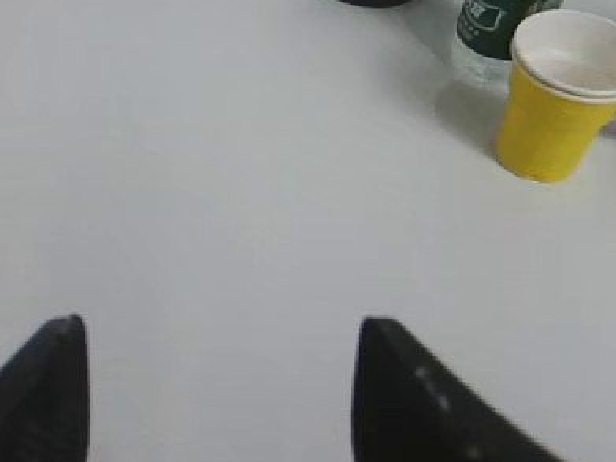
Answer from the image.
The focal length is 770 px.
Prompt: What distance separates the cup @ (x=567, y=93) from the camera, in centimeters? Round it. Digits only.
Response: 42

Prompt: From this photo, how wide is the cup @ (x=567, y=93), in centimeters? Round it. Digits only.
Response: 6

